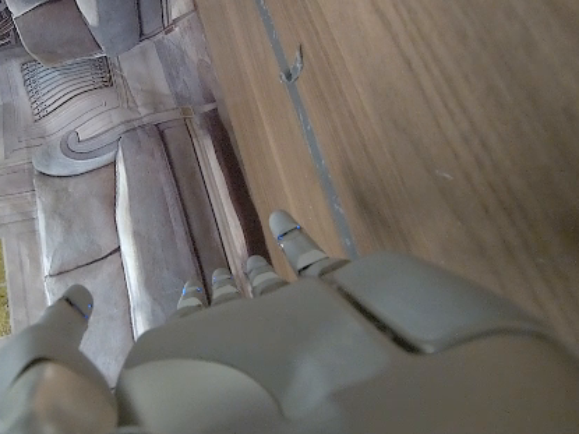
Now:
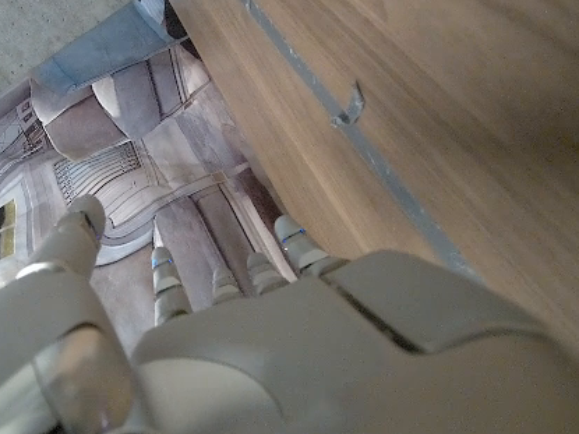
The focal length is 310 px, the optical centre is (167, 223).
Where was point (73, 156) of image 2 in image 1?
[43, 60]
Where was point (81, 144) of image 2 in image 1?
[53, 48]
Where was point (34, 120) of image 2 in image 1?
[2, 8]
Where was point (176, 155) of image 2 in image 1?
[149, 81]
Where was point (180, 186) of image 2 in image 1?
[149, 113]
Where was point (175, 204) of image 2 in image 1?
[141, 130]
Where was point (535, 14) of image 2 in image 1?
[393, 24]
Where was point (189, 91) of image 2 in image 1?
[172, 16]
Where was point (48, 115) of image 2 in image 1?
[19, 6]
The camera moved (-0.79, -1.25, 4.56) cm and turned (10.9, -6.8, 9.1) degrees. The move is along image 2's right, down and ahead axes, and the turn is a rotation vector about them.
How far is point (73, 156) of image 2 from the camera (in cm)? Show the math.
Match in image 1: (43, 60)
Lens distortion: small, but non-square pixels can throw off triangulation
Depth by eye: about 71.0 cm
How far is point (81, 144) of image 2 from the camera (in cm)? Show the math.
Match in image 1: (53, 48)
Lens distortion: small, but non-square pixels can throw off triangulation
Depth by eye: about 72.9 cm
